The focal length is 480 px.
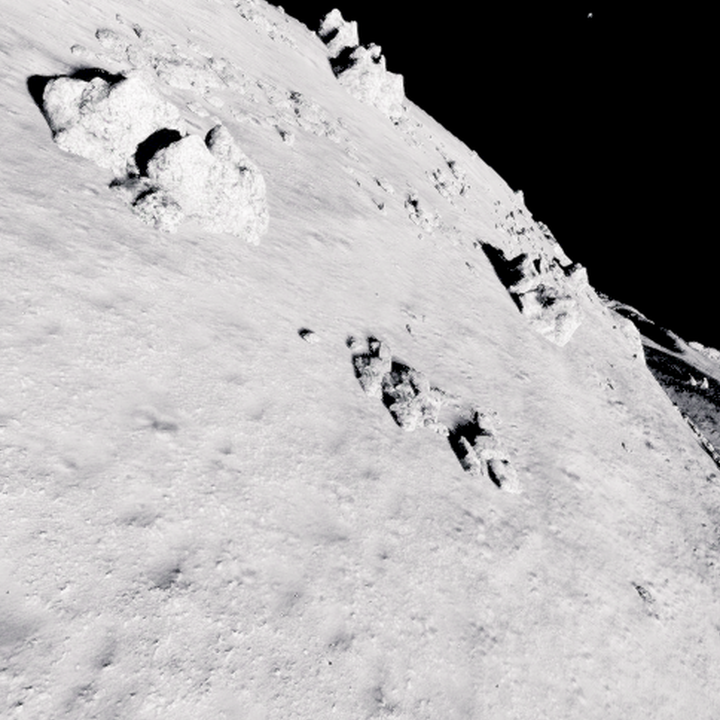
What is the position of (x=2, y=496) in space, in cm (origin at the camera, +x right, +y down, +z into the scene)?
(-527, 199, 696)

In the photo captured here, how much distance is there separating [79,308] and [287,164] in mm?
14716

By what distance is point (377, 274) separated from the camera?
67.6 ft

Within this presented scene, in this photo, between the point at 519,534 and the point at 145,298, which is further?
the point at 519,534

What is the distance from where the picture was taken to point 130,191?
1333cm

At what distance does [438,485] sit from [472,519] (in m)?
1.33

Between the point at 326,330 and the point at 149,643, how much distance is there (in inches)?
400

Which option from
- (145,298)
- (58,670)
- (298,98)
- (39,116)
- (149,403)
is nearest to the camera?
(58,670)

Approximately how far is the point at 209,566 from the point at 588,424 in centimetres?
2256

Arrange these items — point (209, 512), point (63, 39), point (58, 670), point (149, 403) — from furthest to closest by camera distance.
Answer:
point (63, 39)
point (149, 403)
point (209, 512)
point (58, 670)

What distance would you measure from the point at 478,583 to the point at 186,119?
19536 mm

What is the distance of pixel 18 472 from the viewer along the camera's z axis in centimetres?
730

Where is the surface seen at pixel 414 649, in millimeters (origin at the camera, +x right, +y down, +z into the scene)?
(1057, 5664, 9530)

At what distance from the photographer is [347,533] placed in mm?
10484

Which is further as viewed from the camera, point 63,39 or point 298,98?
point 298,98

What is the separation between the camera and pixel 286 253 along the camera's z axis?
1701 cm

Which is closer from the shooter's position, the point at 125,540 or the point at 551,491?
the point at 125,540

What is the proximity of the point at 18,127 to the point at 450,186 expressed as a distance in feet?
98.4

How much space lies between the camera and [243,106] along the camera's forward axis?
23.0 metres

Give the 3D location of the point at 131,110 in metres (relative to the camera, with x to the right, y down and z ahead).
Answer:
(-6.65, -7.27, 13.53)

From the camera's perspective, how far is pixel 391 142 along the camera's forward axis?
35.0 m

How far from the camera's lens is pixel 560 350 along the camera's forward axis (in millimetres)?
31285

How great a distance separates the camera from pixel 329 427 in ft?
40.9
